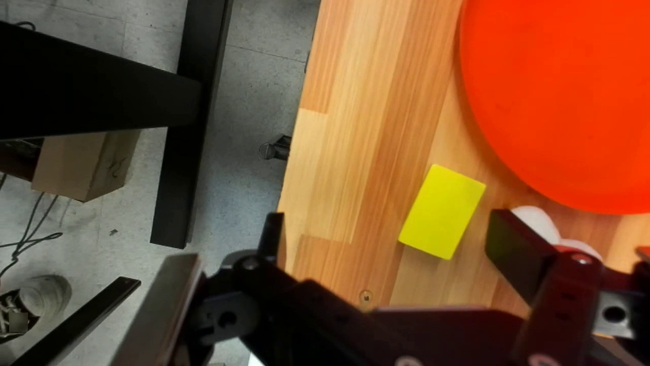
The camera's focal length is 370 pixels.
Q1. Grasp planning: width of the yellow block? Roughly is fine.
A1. 1 inch

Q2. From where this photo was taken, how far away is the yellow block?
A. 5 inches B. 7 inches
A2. B. 7 inches

